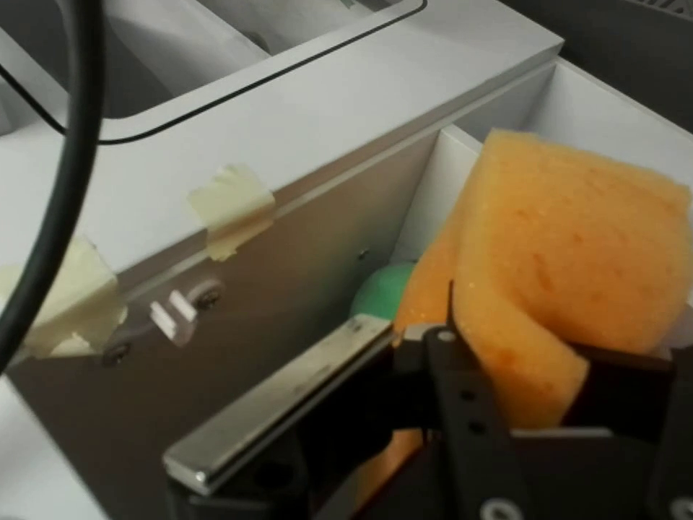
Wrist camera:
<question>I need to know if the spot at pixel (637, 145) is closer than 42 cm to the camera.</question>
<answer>Yes.</answer>
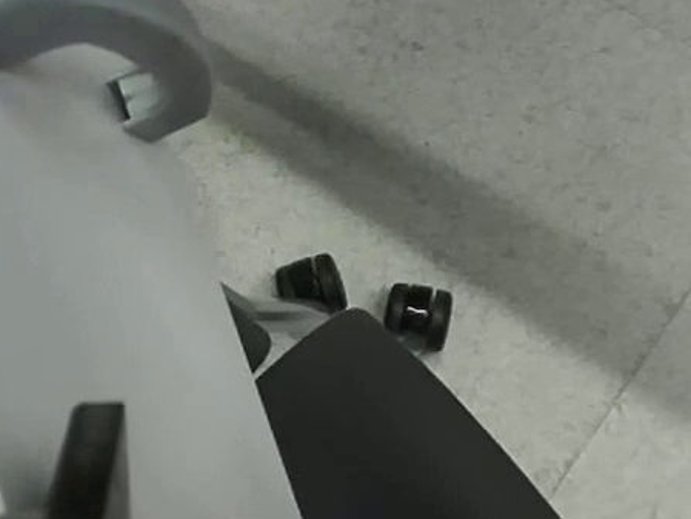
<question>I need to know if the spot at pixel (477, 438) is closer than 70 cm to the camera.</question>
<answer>Yes.</answer>
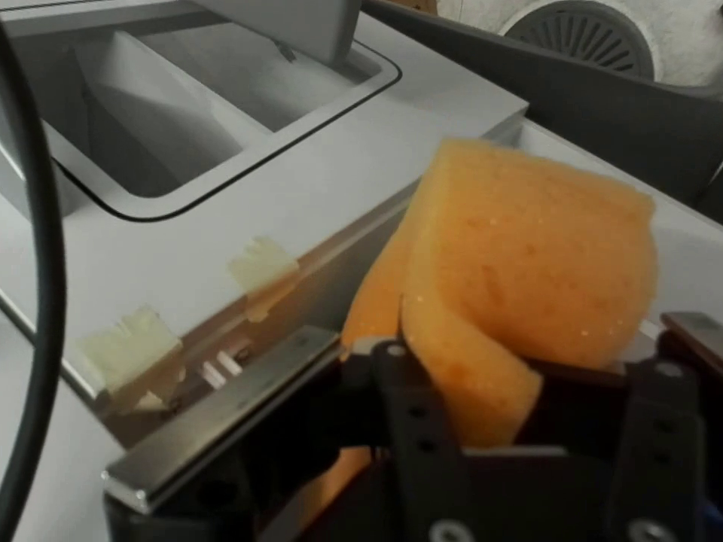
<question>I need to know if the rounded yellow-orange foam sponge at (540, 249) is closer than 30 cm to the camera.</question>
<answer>Yes.</answer>
